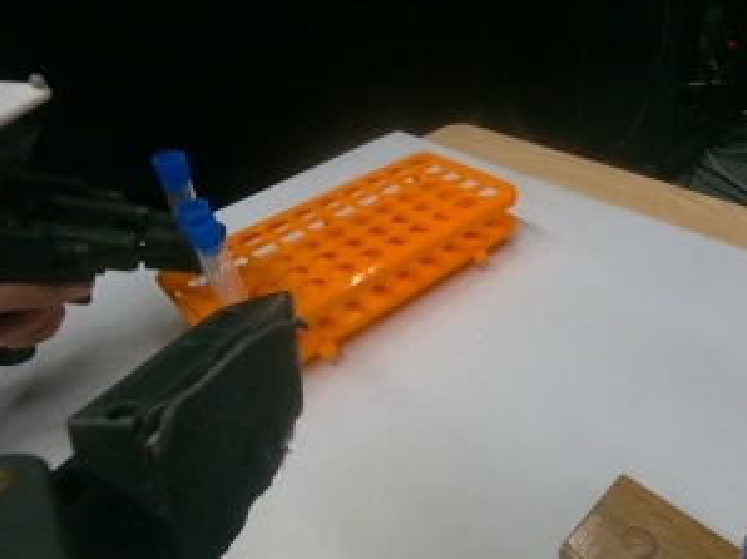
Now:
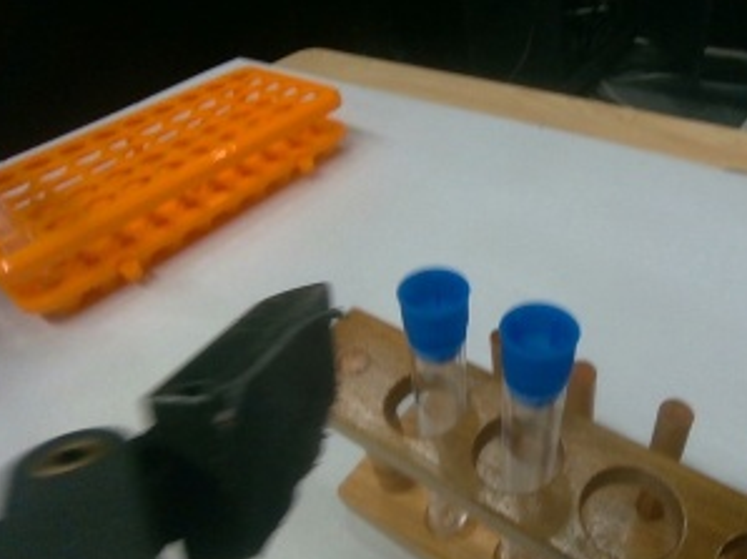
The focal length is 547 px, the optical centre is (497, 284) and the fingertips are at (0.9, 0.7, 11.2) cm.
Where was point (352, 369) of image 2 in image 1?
[638, 553]
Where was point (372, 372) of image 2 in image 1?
out of view
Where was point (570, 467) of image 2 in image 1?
out of view
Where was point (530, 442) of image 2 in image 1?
out of view
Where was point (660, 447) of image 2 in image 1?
out of view
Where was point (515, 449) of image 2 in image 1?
out of view
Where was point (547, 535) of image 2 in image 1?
out of view
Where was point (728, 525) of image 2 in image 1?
out of view
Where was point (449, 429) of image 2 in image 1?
out of view
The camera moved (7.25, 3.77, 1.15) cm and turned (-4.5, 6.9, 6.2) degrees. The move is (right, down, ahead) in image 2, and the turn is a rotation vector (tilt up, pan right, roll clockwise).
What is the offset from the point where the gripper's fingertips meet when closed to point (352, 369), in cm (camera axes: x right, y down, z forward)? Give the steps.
In image 1: (638, 553)
Lens distortion: small
With the camera's turn undone = (638, 553) rotated by (4.5, -6.9, -6.2) degrees = (590, 483)
Parallax in x = 590 - 352 = 238 px
Pixels from centre = 590 - 497 = 93 px
Depth = (focal length * move right - pixels from centre * move ahead) / parallax = (547 * 7.25 - 93 * 1.15) / 238 = (3965.75 - 106.95) / 238 = 3858.8 / 238 = 16.2 cm
Right of the camera = (x - centre x) * depth / focal length = (352 - 497) * 16.2 / 547 = -4.3 cm
Down from the camera = (y - centre y) * depth / focal length = (369 - 284) * 16.2 / 547 = 2.5 cm
From the fingertips = (right, down, depth) - fingertips = (-4.3, 2.5, 16.2) - (0.9, 0.7, 11.2) = (-5.2, 1.8, 5.0) cm
Between the fingers? no
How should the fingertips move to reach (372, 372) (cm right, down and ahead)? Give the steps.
In image 1: out of view, so can't triangulate
Estimated depth ≈ 15.9 cm
Right of the camera = (x - centre x) * depth / focal length = (372 - 497) * 15.9 / 547 = -3.6 cm
Down from the camera = (y - centre y) * depth / focal length = (372 - 284) * 15.9 / 547 = 2.6 cm
From the fingertips = (right, down, depth) - fingertips = (-3.6, 2.6, 15.9) - (0.9, 0.7, 11.2) = (-4.5, 1.9, 4.7) cm
Between the fingers? no
